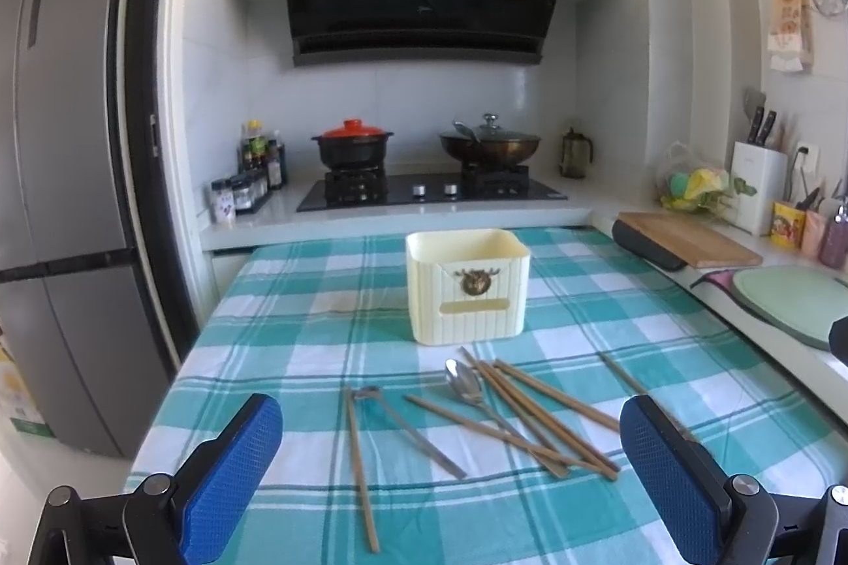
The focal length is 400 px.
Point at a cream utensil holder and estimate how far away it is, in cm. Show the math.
Position in the image: (469, 279)
Endpoints: (408, 289), (527, 283)
Size in pixels = sqrt((527 - 408)^2 + (289 - 283)^2) = 119 px
Actual size: about 15.9 cm
Depth = focal length * actual size / size in pixels = 400 * 15.9 / 119 = 53.4 cm
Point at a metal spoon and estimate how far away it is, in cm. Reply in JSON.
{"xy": [371, 391], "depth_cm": 45.7}
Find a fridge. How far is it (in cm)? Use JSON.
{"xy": [106, 320], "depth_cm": 83.2}
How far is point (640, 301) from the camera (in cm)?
67.2
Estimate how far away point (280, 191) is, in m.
1.258
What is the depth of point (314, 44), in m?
1.129
